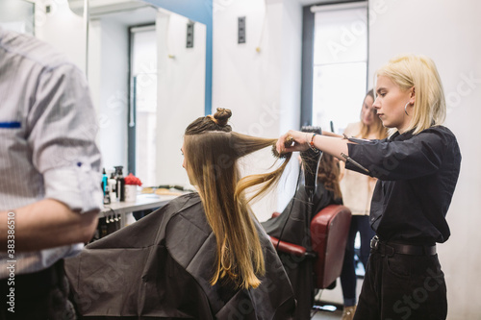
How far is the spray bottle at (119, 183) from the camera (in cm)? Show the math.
Endpoints: (119, 165), (121, 201)
Real size ≈ 25.1 cm
Size in pixels = √((121 − 119)² + (201 − 165)²) = 36 px
Focal length ≈ 420 px
Depth = focal length × real size ÷ size in pixels = 420 × 25.1 ÷ 36 = 292.8 cm
